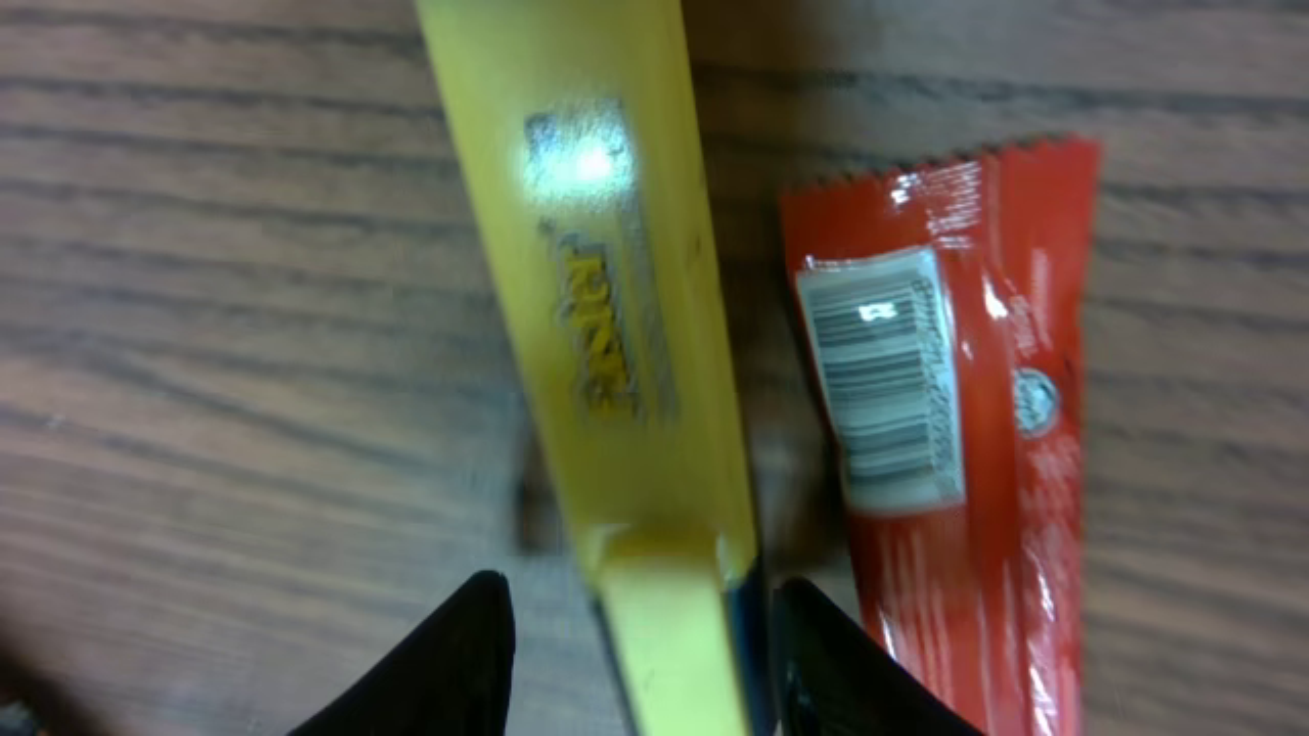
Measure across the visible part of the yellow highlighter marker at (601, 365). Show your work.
True size ≈ 2.2 cm
Edge pixels: (522, 378), (726, 346)
Size in pixels = √((726 - 522)² + (378 - 346)²) = 206 px
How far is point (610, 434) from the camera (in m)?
0.073
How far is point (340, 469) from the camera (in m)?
0.100
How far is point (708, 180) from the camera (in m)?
0.079
